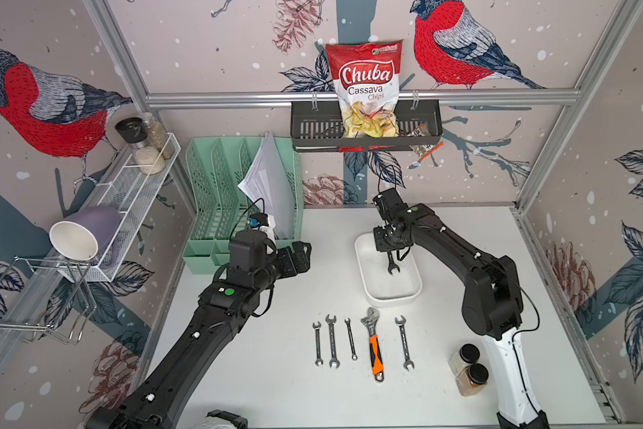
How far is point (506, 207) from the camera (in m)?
1.243
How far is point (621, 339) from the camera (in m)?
0.844
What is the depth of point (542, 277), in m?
1.065
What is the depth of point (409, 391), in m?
0.839
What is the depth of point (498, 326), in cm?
60.5
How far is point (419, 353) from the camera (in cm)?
89.3
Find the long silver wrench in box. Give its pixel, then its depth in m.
(408, 363), 0.871 m
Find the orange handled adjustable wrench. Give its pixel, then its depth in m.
(378, 371), 0.858 m
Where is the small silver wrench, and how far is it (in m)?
(319, 362), 0.875 m
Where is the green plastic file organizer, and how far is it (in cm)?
(216, 167), 104.3 cm
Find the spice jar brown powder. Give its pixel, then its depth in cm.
(471, 379), 75.5 cm
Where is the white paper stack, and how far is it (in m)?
(269, 179), 0.956 m
